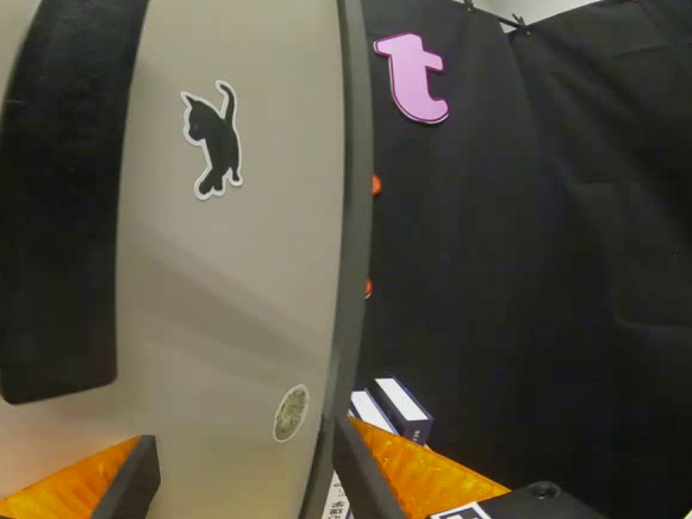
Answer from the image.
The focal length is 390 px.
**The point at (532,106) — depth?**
about 91.4 cm

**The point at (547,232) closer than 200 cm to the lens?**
yep

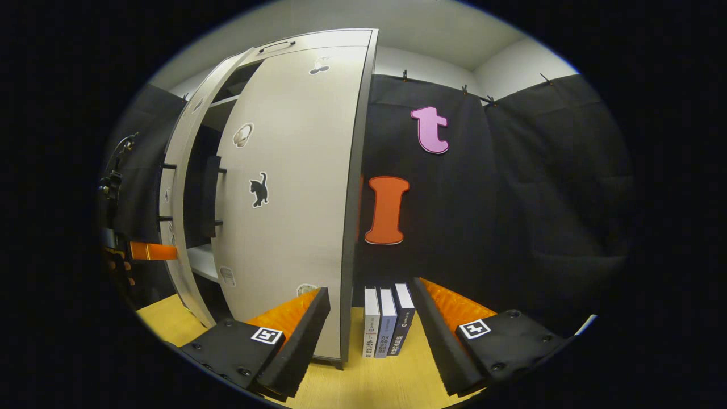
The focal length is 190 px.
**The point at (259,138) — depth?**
about 23.4 cm

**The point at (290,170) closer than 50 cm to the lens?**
yep

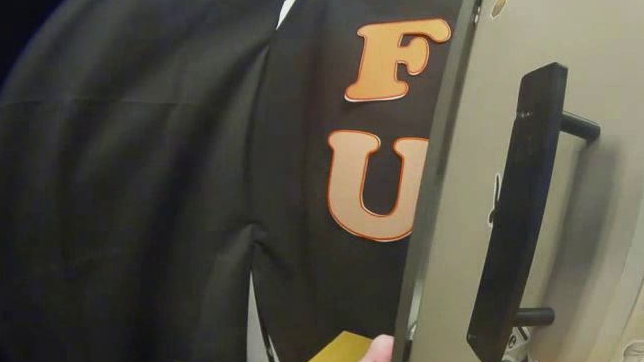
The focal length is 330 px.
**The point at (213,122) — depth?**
about 84.9 cm

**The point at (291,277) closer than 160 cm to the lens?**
yep

